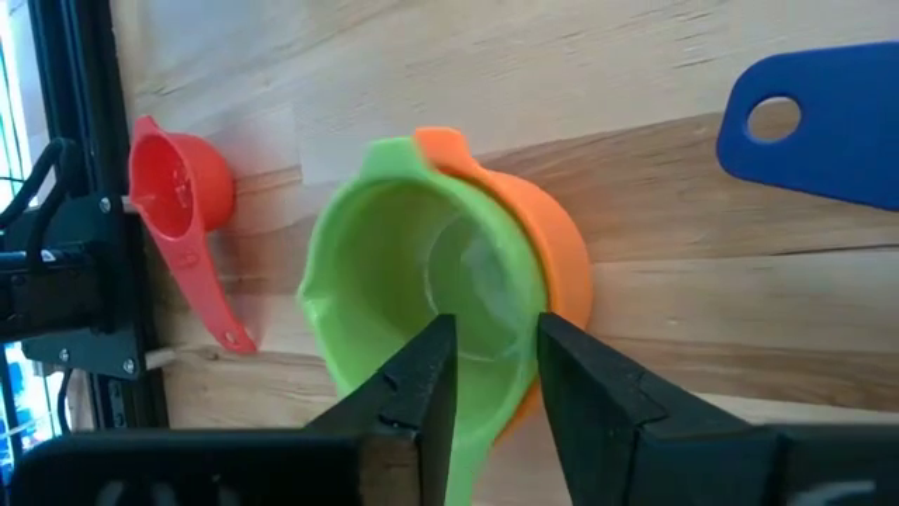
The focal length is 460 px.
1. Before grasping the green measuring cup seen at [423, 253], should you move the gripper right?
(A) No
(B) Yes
(A)
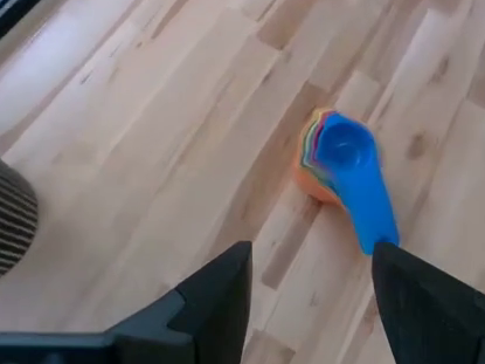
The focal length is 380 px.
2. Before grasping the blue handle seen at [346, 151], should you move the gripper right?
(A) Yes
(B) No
(A)
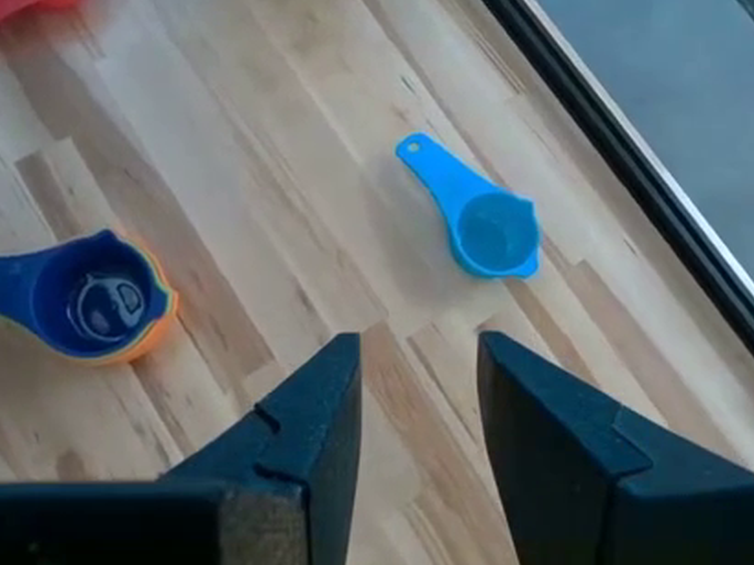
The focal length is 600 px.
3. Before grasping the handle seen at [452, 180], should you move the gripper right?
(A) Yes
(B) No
(A)
